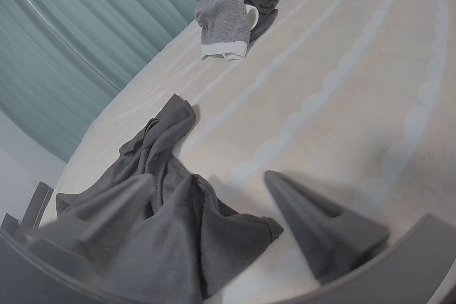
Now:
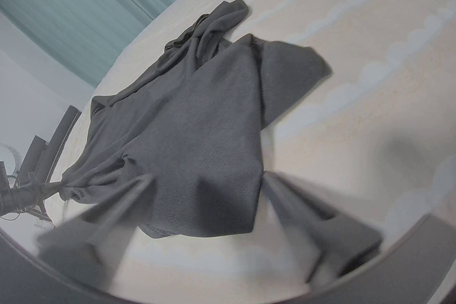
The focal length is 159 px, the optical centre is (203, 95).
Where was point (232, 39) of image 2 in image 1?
[180, 156]
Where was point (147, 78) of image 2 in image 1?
[105, 187]
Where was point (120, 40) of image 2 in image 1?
[87, 113]
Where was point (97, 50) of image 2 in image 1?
[65, 123]
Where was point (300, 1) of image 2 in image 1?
[248, 106]
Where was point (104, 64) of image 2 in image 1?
[73, 138]
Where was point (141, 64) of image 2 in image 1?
[102, 157]
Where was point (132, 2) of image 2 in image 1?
[97, 74]
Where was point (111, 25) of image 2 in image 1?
[78, 97]
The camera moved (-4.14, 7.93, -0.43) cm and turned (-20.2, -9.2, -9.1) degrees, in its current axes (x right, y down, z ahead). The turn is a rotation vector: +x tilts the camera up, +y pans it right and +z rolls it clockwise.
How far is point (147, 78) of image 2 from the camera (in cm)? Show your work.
Match in image 1: (105, 187)
Lens distortion: too large to triangulate
Depth: about 31.1 cm
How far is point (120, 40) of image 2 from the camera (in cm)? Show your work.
Match in image 1: (87, 113)
Lens distortion: too large to triangulate
Depth: about 176.0 cm
